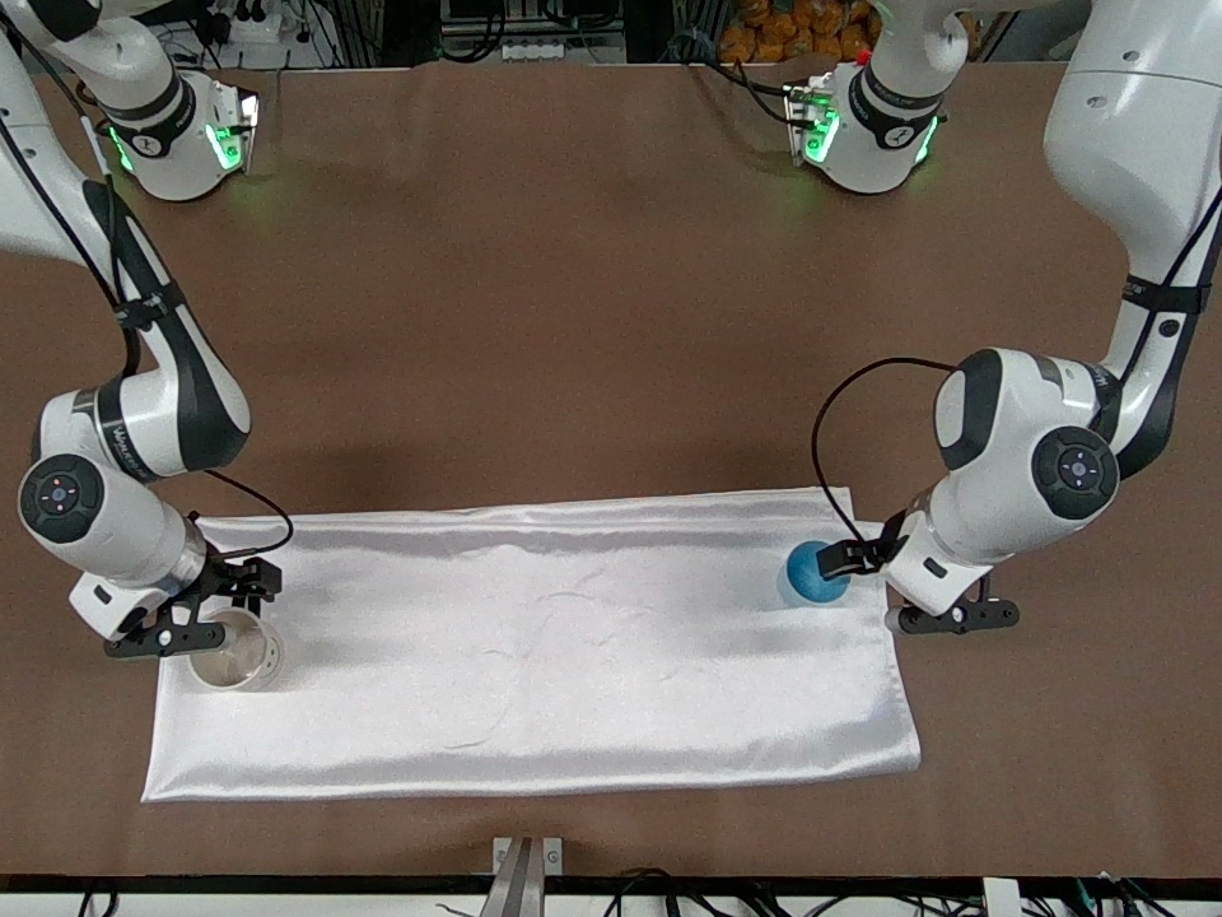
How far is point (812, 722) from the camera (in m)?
0.993
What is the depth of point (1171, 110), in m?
0.584
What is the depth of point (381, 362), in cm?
117.7
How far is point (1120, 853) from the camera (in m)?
0.943
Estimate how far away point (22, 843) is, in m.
0.971
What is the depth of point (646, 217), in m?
1.248
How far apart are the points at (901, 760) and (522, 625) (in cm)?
45.9
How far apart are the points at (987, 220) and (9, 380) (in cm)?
143.1
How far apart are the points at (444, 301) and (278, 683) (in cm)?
56.5
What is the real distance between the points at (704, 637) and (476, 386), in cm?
44.7
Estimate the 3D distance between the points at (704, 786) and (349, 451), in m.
0.612
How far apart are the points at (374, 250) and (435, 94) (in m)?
0.283
